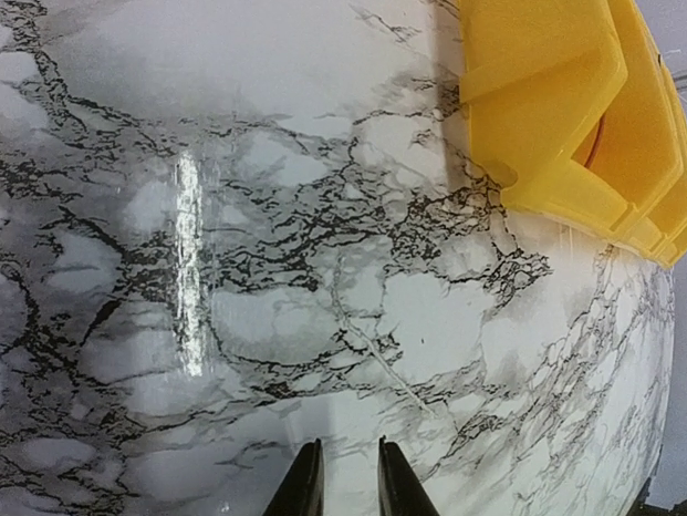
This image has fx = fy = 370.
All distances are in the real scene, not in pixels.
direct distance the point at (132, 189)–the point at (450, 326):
12 centimeters
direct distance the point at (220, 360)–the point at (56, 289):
5 centimeters
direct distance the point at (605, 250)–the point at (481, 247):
18 centimeters
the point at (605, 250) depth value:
25 centimeters
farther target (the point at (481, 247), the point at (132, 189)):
The point at (481, 247)
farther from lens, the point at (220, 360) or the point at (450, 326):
The point at (450, 326)
